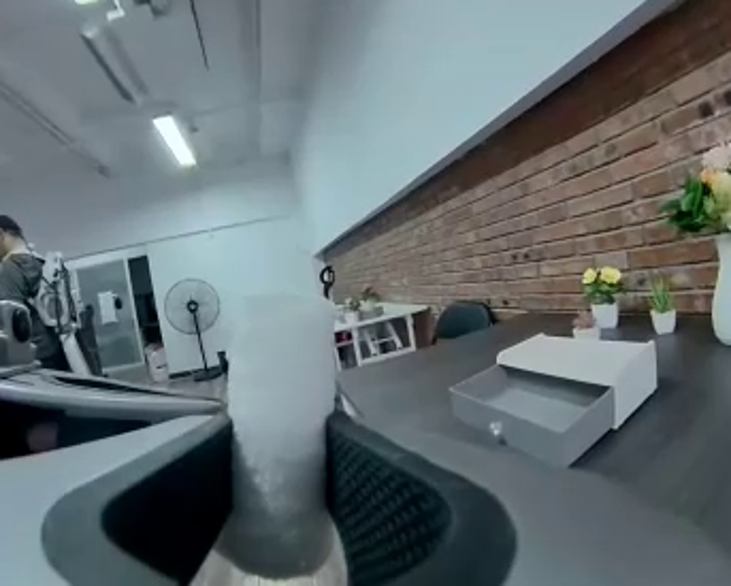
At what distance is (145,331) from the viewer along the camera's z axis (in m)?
3.916

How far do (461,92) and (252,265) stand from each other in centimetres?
373.2

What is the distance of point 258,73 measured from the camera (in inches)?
100.48

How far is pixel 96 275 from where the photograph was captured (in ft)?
12.021

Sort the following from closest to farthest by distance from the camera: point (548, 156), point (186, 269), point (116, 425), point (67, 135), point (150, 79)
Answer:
1. point (116, 425)
2. point (548, 156)
3. point (150, 79)
4. point (67, 135)
5. point (186, 269)

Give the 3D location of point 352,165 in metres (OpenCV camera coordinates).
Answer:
(-0.070, -0.944, 2.284)

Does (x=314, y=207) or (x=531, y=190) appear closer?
(x=531, y=190)

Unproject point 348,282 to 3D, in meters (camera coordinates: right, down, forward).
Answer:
(-0.190, -0.119, 3.707)

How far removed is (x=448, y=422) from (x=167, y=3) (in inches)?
97.12

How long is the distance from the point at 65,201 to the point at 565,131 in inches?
224.85

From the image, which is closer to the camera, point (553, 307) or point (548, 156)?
point (548, 156)

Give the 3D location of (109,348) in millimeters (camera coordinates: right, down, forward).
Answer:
(-3647, 931, 3756)

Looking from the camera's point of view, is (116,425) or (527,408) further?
(527,408)

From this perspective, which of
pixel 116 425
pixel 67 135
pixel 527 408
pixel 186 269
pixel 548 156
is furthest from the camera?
pixel 186 269

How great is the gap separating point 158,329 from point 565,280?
4659mm

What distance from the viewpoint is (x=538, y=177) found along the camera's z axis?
1052mm

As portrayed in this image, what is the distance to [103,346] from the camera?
3723mm

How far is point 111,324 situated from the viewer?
375.7cm

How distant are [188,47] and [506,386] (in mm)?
2592

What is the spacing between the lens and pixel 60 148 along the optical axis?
2.599 meters

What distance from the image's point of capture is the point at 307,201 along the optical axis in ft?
13.048

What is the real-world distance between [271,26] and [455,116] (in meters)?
1.952

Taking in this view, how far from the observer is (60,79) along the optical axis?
5.487 ft
